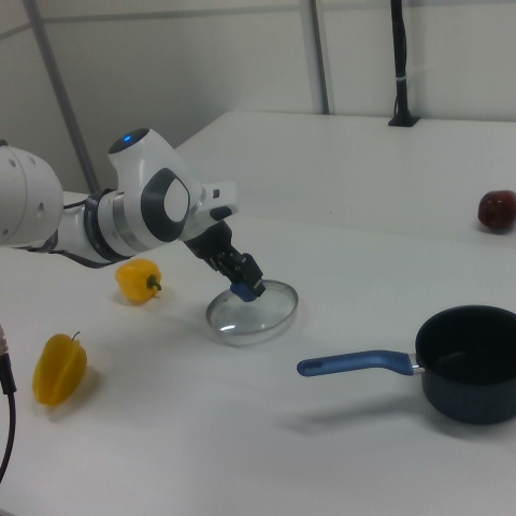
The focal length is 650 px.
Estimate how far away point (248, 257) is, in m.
1.07
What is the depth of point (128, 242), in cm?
91.1
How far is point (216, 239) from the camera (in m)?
1.05
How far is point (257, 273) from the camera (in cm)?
110.1
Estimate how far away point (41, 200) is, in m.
0.69
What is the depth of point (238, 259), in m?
1.07
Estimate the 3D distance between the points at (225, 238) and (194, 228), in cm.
6.5
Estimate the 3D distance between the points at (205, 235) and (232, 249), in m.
0.06
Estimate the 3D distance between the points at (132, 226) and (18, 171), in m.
0.23
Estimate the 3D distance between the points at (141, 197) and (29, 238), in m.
0.20
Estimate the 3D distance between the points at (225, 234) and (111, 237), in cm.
20.9
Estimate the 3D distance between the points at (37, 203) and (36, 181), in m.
0.02
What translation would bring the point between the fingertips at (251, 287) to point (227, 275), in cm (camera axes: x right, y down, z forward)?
-4.2, -2.1, -0.5
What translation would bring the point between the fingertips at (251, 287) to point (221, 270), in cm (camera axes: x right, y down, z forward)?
-4.9, -3.1, -2.2
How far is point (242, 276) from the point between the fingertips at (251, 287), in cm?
6.9
